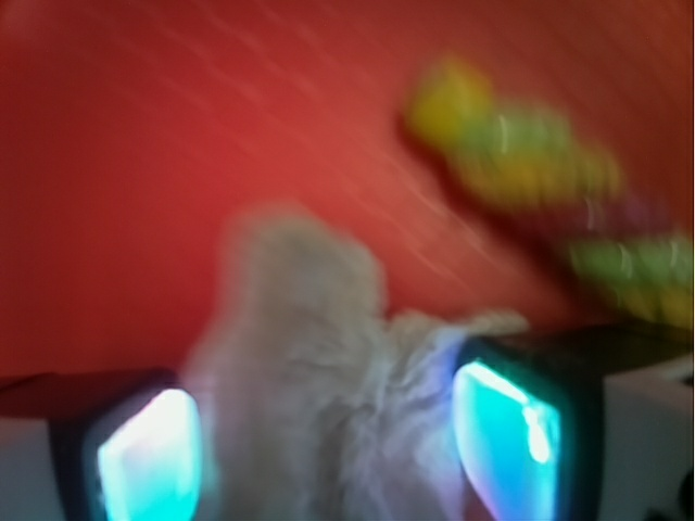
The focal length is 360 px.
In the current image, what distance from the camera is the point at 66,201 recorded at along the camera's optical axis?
85mm

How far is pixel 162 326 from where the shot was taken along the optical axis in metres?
0.09

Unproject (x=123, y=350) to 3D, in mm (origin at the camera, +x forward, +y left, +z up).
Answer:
(86, 51, -21)

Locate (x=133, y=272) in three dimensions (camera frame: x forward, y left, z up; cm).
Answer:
(8.6, 4.8, -0.2)

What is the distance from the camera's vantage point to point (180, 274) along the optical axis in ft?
0.28

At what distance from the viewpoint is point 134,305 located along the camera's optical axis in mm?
86

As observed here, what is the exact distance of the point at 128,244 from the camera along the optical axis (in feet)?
0.28

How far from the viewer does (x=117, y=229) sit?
0.09 meters

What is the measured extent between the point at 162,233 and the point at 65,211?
2.5 centimetres

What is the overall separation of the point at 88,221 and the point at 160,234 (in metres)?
0.02

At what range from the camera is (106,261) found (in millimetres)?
86

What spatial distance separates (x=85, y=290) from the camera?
0.09 meters

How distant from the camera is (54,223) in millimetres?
85

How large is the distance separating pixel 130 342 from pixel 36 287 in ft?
0.09

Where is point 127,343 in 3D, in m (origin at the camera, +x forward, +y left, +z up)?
(0.086, 0.050, -0.019)
